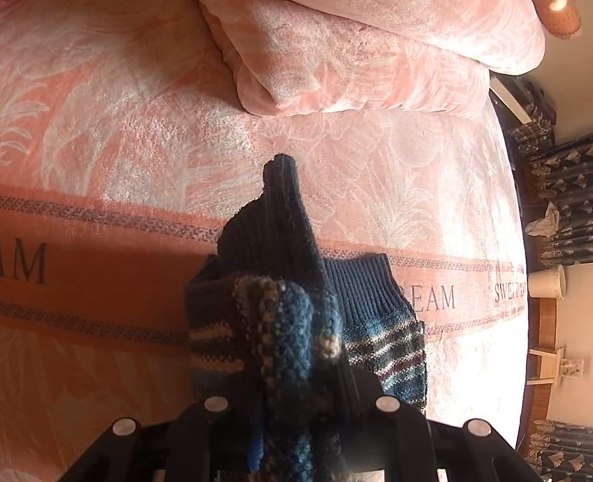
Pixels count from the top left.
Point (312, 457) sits 7.9 cm from the camera.
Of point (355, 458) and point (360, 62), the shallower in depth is point (355, 458).
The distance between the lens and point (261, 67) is 28.8 cm.
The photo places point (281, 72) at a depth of 29.0 cm.
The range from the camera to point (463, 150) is 60.1 cm.
